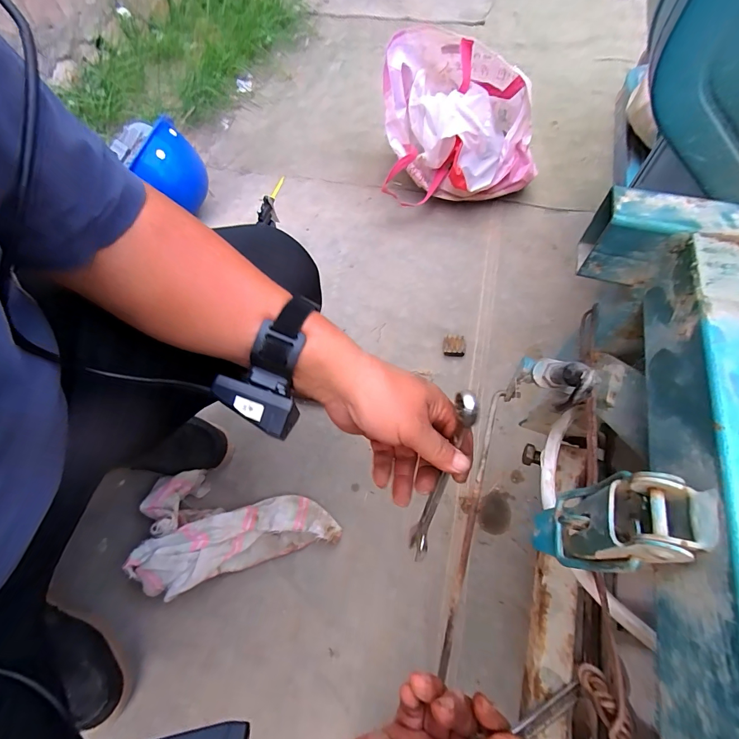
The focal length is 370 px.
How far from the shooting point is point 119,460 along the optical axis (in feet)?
1.63

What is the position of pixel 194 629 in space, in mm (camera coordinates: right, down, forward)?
(-237, 352, 486)

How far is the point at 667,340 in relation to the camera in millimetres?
172

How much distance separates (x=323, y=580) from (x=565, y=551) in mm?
431

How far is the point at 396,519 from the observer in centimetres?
55.6

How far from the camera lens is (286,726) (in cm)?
43.5

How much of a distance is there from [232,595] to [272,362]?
0.42m

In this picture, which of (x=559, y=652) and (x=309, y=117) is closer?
(x=559, y=652)

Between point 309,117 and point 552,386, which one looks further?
point 309,117

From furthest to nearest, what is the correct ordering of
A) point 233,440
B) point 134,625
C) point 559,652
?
1. point 233,440
2. point 134,625
3. point 559,652

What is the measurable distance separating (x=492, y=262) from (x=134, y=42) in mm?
1585

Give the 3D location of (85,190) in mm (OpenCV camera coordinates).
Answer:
(-167, -105, 209)

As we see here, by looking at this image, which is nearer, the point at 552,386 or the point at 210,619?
the point at 552,386

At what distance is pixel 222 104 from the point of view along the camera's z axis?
3.717 ft

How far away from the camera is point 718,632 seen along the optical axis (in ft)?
0.35

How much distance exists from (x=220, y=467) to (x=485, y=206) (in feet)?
2.73

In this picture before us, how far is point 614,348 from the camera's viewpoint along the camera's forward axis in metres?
0.24

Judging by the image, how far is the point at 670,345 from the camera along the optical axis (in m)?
0.17

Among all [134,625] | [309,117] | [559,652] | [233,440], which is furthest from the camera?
[309,117]

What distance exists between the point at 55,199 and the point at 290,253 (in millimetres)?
222

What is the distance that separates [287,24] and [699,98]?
70.36 inches

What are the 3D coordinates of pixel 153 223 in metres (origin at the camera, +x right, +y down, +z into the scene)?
(-0.153, -0.103, 0.253)

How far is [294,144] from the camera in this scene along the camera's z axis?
42.13 inches
